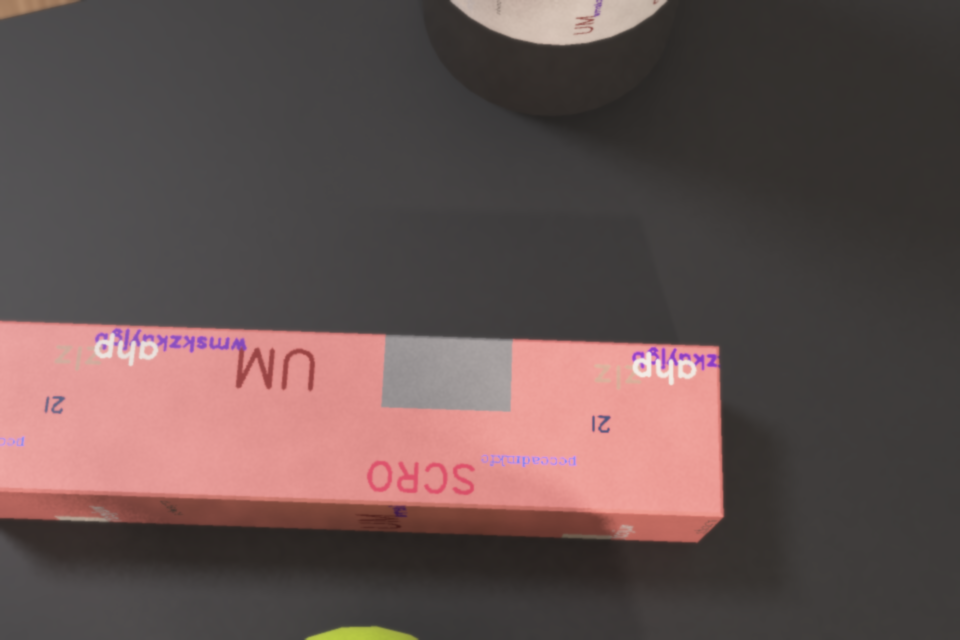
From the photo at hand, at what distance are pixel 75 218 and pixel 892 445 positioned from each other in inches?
9.29

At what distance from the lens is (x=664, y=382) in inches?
12.51

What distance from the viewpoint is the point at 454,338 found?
321 millimetres

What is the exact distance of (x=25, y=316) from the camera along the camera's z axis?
14.24 inches

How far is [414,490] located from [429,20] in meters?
0.146

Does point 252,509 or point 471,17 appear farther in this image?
point 471,17

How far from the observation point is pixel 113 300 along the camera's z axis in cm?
36.4

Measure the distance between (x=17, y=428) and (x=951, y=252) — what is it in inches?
10.07

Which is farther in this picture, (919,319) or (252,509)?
(919,319)

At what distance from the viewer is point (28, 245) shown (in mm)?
369

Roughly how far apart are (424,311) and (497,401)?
56 mm

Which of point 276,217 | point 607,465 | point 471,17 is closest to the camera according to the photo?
point 607,465

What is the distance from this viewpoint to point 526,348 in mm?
320

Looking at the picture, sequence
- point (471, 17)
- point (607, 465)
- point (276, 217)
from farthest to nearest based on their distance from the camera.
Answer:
point (276, 217) → point (471, 17) → point (607, 465)

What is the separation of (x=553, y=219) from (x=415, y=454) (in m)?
0.094

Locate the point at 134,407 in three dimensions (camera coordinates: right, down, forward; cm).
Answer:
(-8.3, 2.1, 31.4)

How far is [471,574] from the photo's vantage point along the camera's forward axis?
0.340 metres

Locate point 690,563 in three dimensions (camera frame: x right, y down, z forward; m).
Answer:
(0.055, 0.064, 0.342)

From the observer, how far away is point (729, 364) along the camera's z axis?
35.9 cm

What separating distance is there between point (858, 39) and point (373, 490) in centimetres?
20.5

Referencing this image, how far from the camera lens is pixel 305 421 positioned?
314mm

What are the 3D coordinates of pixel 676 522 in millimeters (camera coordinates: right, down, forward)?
(48, 49, 317)

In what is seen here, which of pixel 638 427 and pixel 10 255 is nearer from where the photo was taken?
pixel 638 427
